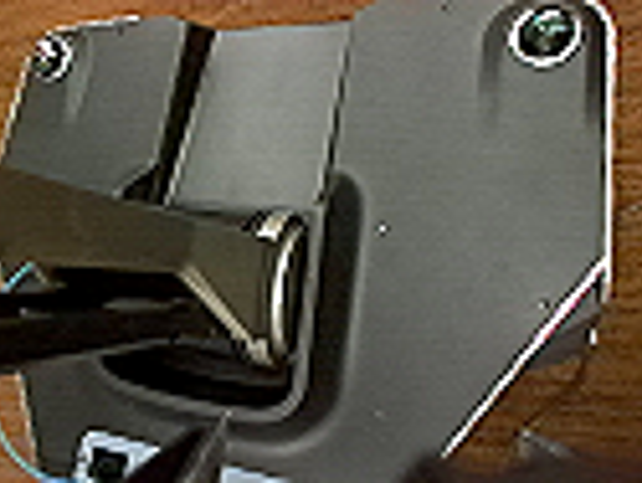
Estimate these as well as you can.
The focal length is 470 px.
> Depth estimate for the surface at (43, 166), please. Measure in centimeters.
approximately 53.0 centimeters
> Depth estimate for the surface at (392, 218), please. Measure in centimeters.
approximately 41.2 centimeters
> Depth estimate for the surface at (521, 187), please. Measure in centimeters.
approximately 39.8 centimeters
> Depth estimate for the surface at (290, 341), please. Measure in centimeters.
approximately 38.5 centimeters
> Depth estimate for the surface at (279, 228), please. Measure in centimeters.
approximately 38.6 centimeters
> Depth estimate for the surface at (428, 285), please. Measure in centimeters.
approximately 40.5 centimeters
